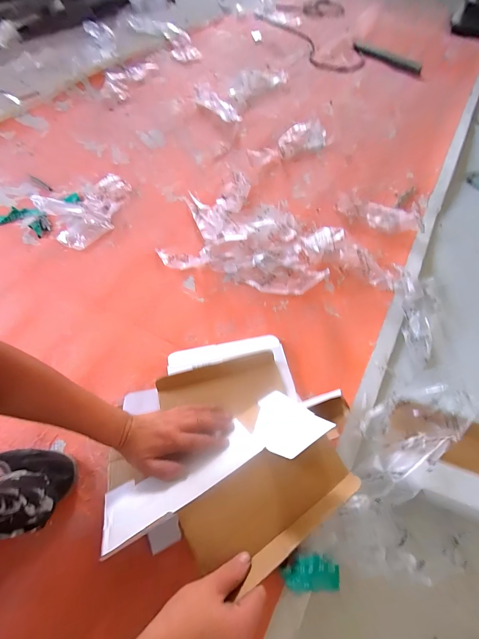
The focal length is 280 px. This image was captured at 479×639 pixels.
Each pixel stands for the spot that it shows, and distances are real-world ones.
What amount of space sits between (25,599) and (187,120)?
1259mm

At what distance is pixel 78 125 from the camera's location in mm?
1011

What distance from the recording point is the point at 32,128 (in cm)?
91.1

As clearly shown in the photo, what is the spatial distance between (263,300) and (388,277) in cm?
27.5

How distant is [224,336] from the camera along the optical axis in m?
0.57

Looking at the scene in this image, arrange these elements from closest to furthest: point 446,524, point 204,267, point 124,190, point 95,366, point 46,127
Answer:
point 446,524, point 95,366, point 204,267, point 124,190, point 46,127

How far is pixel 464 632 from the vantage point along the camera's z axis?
1.244ft

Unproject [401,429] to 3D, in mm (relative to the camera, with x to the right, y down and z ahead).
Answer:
(284, 192, 487)

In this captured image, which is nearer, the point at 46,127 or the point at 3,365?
the point at 3,365

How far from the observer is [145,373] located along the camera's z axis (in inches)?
20.21

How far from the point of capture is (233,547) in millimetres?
333

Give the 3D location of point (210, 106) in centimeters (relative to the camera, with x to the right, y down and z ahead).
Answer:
(-10.3, -74.4, 97.2)

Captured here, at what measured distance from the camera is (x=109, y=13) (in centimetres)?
152.1

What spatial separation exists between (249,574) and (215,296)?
0.45 meters

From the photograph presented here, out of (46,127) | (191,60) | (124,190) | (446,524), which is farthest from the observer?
(191,60)

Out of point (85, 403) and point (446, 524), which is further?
point (446, 524)

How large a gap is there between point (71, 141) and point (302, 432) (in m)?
1.10

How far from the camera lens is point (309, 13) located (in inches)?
62.85

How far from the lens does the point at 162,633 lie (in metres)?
0.24

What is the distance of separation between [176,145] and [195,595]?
1.09m

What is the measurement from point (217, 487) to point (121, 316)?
0.38 m

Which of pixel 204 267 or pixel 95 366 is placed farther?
pixel 204 267

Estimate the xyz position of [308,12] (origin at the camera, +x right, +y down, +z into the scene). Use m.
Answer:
(0.397, -1.761, 1.596)
